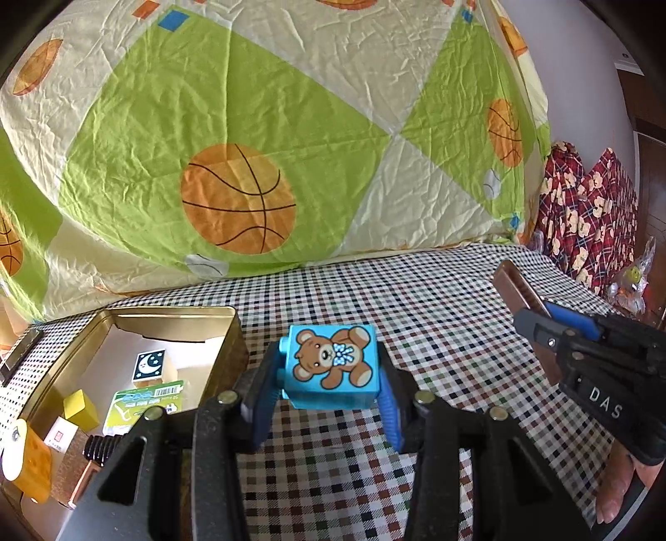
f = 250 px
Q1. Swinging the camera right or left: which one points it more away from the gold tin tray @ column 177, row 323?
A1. right

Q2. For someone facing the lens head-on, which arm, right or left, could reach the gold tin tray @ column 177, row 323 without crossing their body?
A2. right

